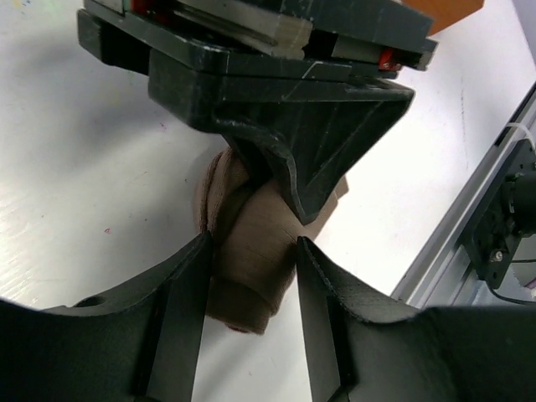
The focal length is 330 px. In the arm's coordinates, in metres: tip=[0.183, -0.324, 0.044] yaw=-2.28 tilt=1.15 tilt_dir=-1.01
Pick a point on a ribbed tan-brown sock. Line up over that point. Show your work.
Ribbed tan-brown sock: pixel (252, 224)
Where the gripper would land: (253, 242)
Gap right in the picture ~ -0.003 m
Gap up in the picture ~ 0.008 m
Picture right, in the arm's axes = (cos(yaw), sin(yaw)) = (cos(-2.28), sin(-2.28)) = (-0.651, -0.759)
Picture up, in the arm's axes = (-sin(yaw), cos(yaw)) = (0.759, -0.651)
Move = gap right * picture right + gap up * picture up = -0.003 * (-0.651, -0.759) + 0.008 * (0.759, -0.651) = (0.008, -0.003) m
New position = tip + move = (0.183, -0.324) + (0.008, -0.003) = (0.191, -0.327) m
Length of the move = sqrt(0.008**2 + (-0.003)**2) = 0.009 m
Lined up already (within 0.02 m)? 0.009 < 0.02, so yes
